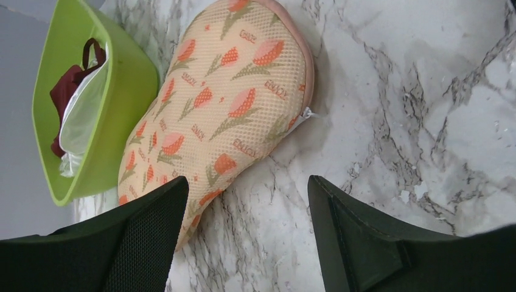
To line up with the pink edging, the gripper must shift right.
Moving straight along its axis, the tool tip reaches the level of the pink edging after 7.7 centimeters.
